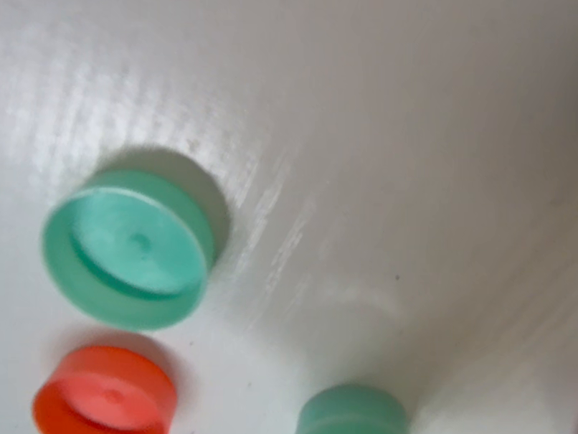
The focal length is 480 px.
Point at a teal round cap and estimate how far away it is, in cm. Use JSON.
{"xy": [125, 236], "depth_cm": 7.6}
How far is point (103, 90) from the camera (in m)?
0.067
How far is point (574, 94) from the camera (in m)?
0.070
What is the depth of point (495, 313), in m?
0.089
